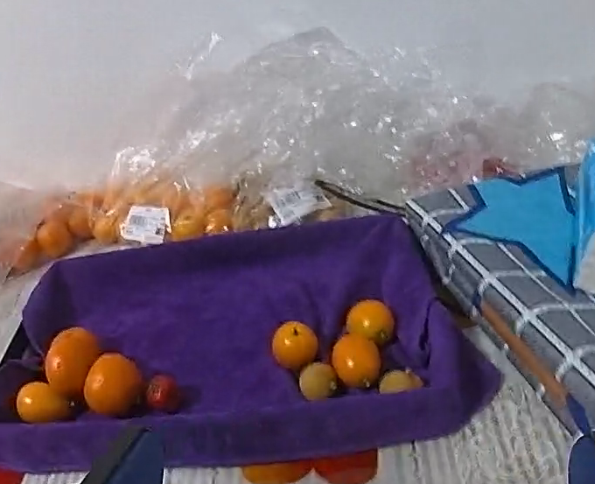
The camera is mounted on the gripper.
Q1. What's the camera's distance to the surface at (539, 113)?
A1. around 550mm

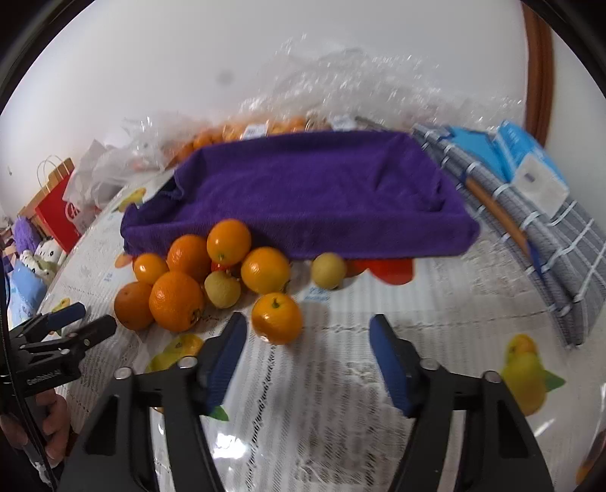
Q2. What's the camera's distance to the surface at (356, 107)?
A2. around 345mm

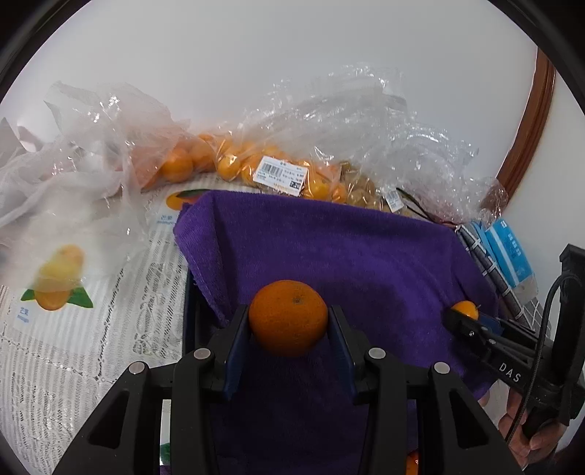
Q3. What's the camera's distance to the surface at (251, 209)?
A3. around 183mm

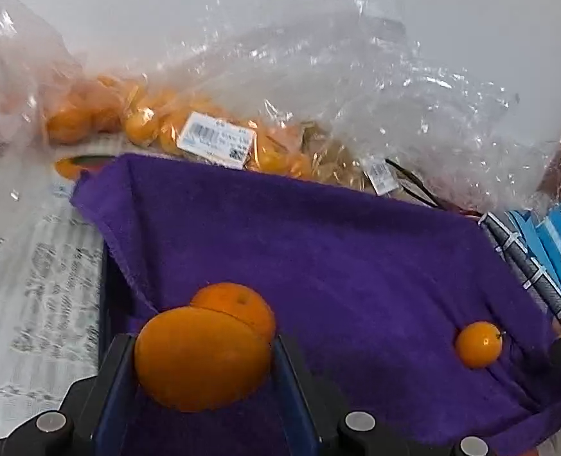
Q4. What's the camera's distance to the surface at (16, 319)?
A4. around 153mm

